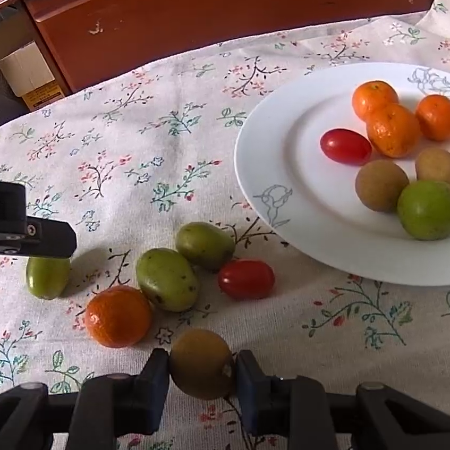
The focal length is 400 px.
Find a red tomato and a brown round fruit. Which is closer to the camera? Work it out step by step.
Red tomato: at (246, 279), depth ≈ 18.4 cm
Brown round fruit: at (201, 364), depth ≈ 13.3 cm
Compare the depths: 13.3 < 18.4
Closer: brown round fruit
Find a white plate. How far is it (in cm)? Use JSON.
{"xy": [276, 164], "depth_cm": 22.8}
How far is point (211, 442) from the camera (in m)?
0.155
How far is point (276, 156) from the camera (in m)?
0.233
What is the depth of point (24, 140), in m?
0.385
